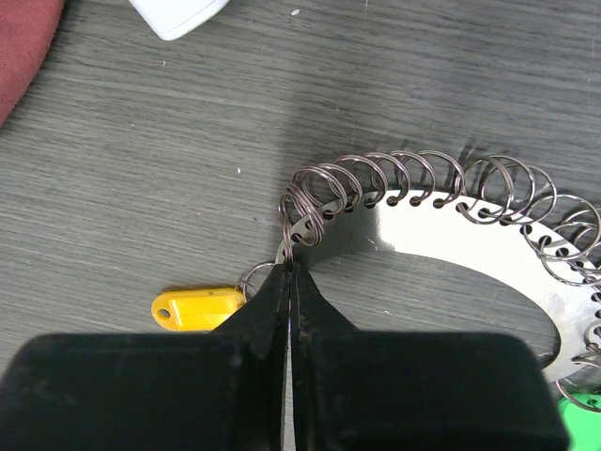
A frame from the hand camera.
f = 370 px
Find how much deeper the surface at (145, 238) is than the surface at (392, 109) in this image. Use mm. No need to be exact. 37
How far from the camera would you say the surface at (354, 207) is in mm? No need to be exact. 139
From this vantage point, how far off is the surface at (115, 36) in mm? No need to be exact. 130
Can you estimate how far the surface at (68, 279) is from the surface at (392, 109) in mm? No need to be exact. 169
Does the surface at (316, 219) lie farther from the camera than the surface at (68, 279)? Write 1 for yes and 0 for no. 0
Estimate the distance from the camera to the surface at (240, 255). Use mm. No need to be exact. 158
